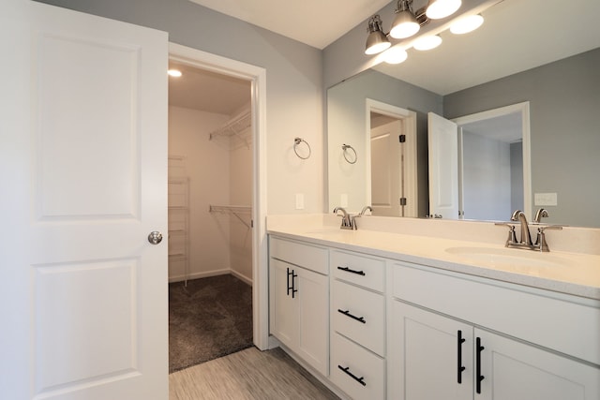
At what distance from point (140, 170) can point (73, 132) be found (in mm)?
327

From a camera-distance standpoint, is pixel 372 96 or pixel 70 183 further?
pixel 372 96

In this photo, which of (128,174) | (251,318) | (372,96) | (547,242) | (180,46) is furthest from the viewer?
(251,318)

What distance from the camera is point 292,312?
1.81m

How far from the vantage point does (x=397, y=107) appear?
1902 mm

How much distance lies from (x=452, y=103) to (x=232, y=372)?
2.14 meters

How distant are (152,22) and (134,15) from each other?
0.09m

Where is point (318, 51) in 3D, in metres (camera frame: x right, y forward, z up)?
(0.16, 2.36, 1.29)

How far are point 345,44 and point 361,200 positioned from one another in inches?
48.9

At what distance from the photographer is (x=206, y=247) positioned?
4.09 metres

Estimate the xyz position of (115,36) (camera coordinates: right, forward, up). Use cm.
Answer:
(-95, 140, 84)

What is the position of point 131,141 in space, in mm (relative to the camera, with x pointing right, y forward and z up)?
(-893, 1441, 308)

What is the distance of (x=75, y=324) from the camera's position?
131 cm

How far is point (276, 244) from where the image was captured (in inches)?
77.9

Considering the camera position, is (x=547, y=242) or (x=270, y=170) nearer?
(x=547, y=242)

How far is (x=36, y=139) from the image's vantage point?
125 cm

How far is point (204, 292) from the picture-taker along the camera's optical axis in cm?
334

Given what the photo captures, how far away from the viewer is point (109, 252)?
1.38 metres

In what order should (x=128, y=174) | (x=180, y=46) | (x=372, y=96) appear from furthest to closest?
(x=372, y=96) > (x=180, y=46) > (x=128, y=174)

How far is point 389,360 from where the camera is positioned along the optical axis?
118cm

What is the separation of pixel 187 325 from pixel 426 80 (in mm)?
2694

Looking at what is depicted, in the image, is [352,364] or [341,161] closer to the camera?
[352,364]

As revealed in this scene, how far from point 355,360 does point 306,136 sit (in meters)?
1.63
